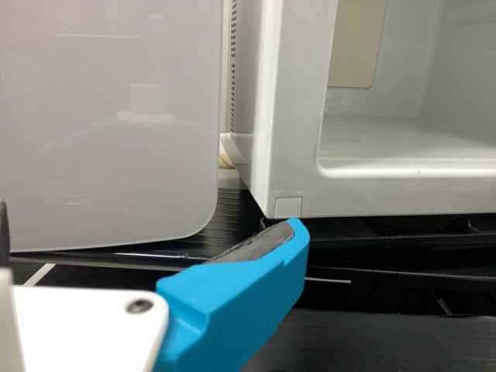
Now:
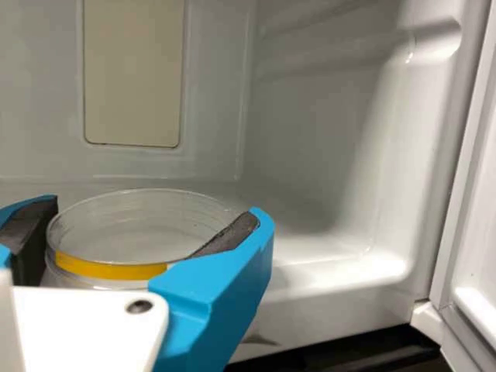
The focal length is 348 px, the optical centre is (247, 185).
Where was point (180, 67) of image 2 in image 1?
[381, 19]
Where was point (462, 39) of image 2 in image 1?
out of view
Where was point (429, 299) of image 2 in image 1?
out of view
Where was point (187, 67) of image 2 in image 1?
[386, 19]
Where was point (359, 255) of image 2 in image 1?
out of view
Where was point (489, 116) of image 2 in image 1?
out of view
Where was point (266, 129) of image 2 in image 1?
[458, 69]
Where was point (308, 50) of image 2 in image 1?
out of view
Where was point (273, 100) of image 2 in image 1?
[468, 43]
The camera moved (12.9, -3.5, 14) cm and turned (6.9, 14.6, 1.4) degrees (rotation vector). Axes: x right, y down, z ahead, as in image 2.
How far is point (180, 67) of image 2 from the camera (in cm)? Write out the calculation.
In image 1: (381, 19)
Lens distortion: small
With the camera's turn undone = (381, 19) rotated by (-6.9, -14.6, -1.4) degrees = (279, 74)
Disparity in x = 279 - 180 = 99 px
Pixels from centre = 279 - 247 = 32 px
Depth = (focal length × move right - pixels from centre × move ahead) / disparity = (348 × 12.9 - 32 × 14) / 99 = (4489.2 - 448) / 99 = 4041.2 / 99 = 40.8 cm
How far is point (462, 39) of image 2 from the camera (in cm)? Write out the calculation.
In image 1: out of view, so can't triangulate
Depth by eye ≈ 18.8 cm
